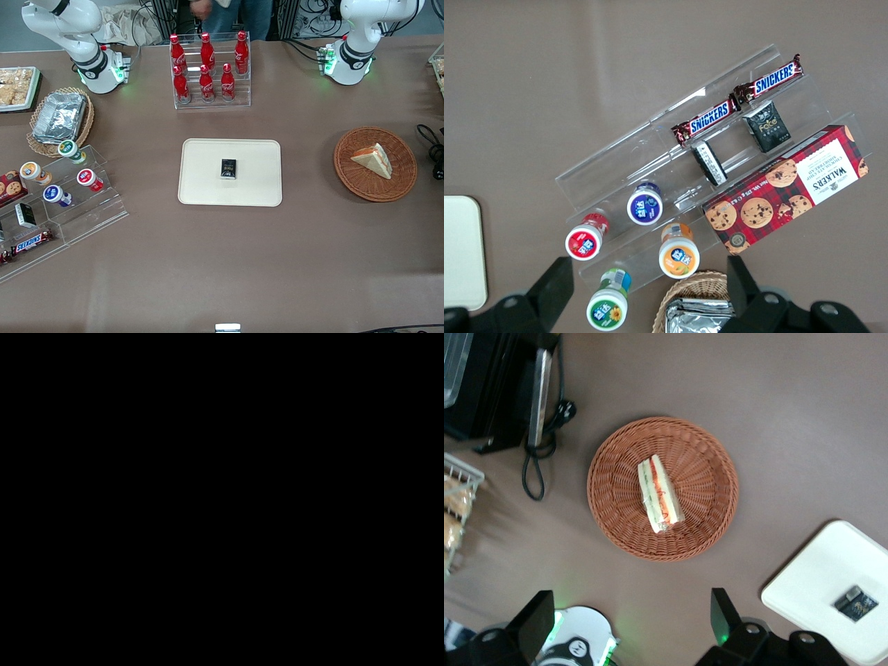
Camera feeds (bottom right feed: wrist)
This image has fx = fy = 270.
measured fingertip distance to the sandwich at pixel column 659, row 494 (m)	0.33
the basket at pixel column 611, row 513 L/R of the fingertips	left
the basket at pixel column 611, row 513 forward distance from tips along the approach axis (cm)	41
